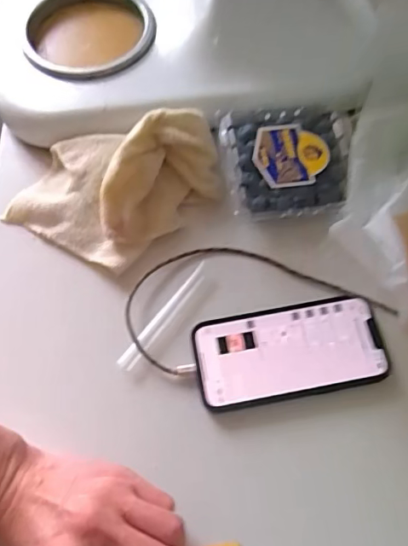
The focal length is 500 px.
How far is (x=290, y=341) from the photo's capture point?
0.396m

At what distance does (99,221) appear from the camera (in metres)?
0.445

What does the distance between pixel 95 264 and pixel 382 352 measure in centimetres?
24.8

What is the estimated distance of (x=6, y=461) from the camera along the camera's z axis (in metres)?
0.324

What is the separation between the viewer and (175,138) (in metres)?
0.446

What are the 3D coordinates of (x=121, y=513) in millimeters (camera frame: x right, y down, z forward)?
(-50, 145, 299)

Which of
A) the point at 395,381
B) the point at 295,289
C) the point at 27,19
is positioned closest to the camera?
the point at 395,381

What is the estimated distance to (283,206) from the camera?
430 mm

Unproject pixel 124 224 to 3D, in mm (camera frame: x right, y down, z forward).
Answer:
(-67, -40, 431)

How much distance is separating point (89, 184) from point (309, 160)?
0.642 feet

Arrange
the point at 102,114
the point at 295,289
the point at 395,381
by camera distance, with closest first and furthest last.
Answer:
the point at 395,381 → the point at 295,289 → the point at 102,114

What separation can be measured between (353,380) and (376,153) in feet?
0.596

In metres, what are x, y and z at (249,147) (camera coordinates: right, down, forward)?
(0.042, -0.116, 0.470)

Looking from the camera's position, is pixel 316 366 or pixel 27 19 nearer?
pixel 316 366

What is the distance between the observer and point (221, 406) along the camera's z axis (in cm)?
37.7

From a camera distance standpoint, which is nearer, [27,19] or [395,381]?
[395,381]

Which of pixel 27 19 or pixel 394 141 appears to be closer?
pixel 394 141

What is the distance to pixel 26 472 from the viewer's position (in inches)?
12.89

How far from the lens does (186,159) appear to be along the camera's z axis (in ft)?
1.474

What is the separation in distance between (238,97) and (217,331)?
223 millimetres

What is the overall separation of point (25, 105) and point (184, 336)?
0.261 meters

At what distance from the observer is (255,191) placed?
1.438 feet

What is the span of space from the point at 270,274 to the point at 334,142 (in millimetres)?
142
